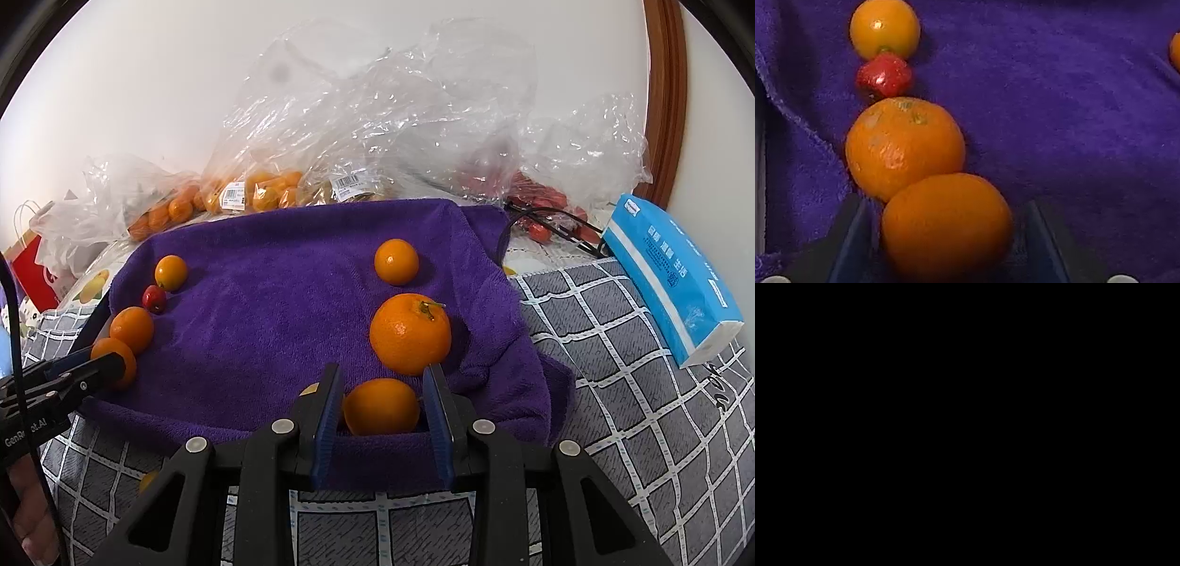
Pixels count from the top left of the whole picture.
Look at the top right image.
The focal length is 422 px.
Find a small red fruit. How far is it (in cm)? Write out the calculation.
Location: (885, 76)
Edges: (865, 63), (908, 89)
Apparent span = sqrt((908 - 865)^2 + (89 - 63)^2) = 50 px
True span: about 2.1 cm
Depth = focal length * true span / apparent span = 422 * 2.1 / 50 = 17.7 cm
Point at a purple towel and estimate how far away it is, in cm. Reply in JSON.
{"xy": [1058, 49], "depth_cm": 24.8}
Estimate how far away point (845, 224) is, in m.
0.098
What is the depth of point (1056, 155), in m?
0.186
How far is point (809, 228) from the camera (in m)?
0.133
